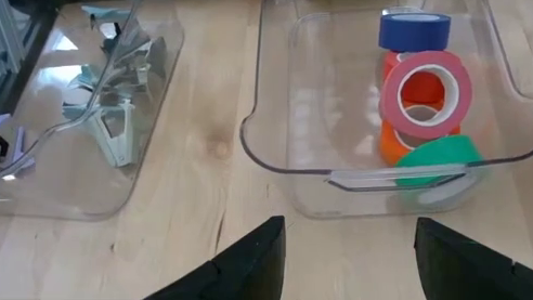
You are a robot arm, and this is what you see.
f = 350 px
Q1. How far should the jaws open to grab the plain pink roll at (438,62) (cm)? Reply in plain English.
A1. Just about 6.1 centimeters.

